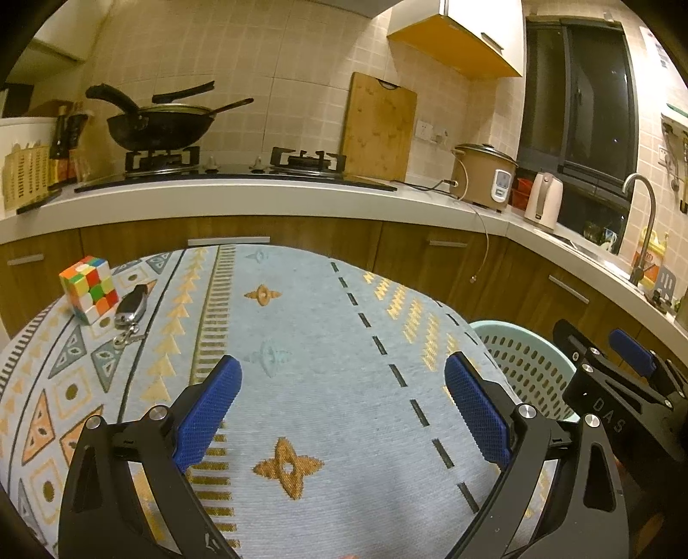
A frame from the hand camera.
What distance separates the rice cooker at [484, 176] from the camera (centimeters)? Reply in plain English. That's 81.8 cm.
Is the distance from the camera to the key fob at [131, 303] smaller than the distance from the camera to the cutting board at [379, 127]? Yes or no? Yes
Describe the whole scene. A gripper with blue pads reaches over a table with a light blue patterned cloth, which holds a puzzle cube and a key fob. Behind it is a kitchen counter with a gas stove, a dark pan, a cooker and a kettle. A dark window and a sink are on the right.
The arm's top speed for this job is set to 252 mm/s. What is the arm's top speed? The arm's top speed is 252 mm/s.
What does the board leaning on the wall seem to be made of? It seems to be made of wood or bamboo.
Ranking the spot at pixel [320, 226] and the tabletop at [310, 344] by distance from the camera, which comes out farther? Reply in plain English. The spot at pixel [320, 226] is the farther one.
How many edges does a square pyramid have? A square pyramid has eight edges.
Determine the distance from the tabletop at [310, 344] to the key fob at [131, 303]. [centimeters] Reply in plain English. Looks like 20.5 cm.
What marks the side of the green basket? Rows of small holes
